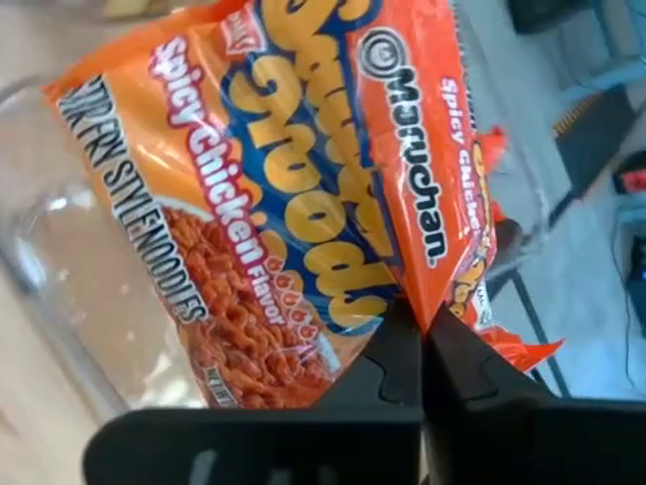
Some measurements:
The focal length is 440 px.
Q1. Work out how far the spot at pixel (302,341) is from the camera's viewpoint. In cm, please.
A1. It's roughly 11.0cm from the lens.

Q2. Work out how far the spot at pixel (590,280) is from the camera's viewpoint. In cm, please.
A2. It's roughly 206.2cm from the lens.

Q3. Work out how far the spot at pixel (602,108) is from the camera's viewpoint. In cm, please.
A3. It's roughly 235.1cm from the lens.

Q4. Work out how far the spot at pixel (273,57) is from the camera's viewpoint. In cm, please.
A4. It's roughly 9.6cm from the lens.

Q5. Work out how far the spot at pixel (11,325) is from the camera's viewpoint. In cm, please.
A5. It's roughly 20.0cm from the lens.

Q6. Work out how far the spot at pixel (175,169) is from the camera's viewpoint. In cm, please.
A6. It's roughly 10.6cm from the lens.

